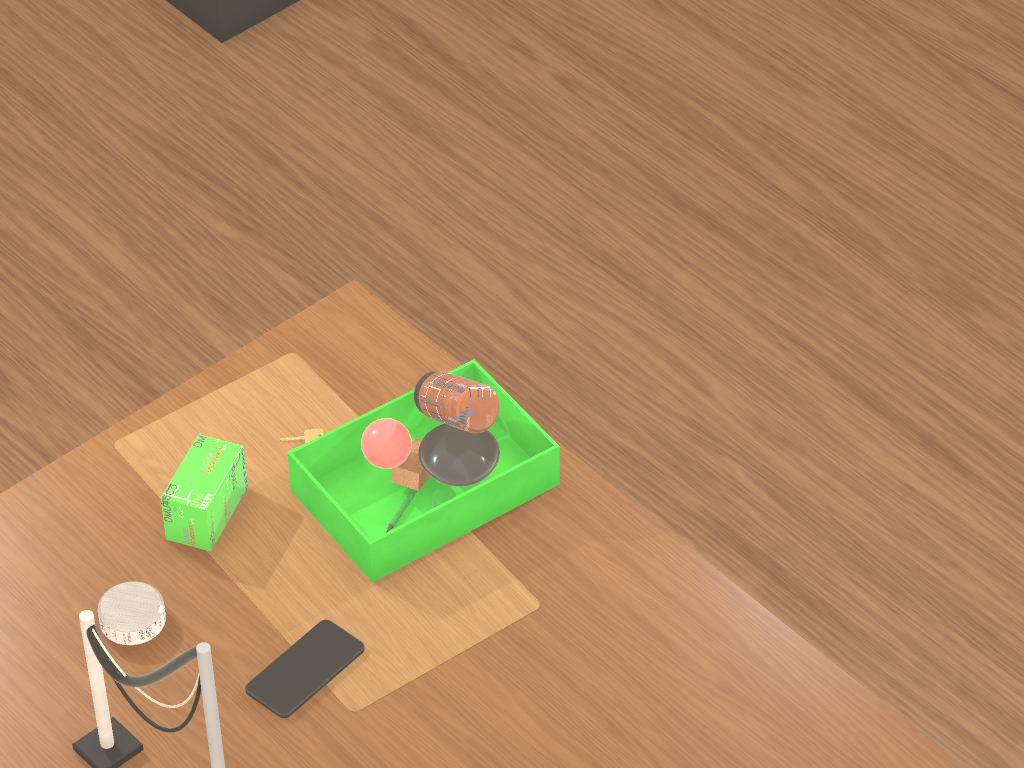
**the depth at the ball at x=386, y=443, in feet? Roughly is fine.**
Depth: 14 ft.

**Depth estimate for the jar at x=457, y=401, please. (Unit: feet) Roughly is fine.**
14 ft, roughly.

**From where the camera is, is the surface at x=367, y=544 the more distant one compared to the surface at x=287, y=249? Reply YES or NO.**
NO

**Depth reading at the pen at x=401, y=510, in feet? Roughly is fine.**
14 ft or so.

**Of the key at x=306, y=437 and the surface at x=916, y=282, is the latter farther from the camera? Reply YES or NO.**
YES

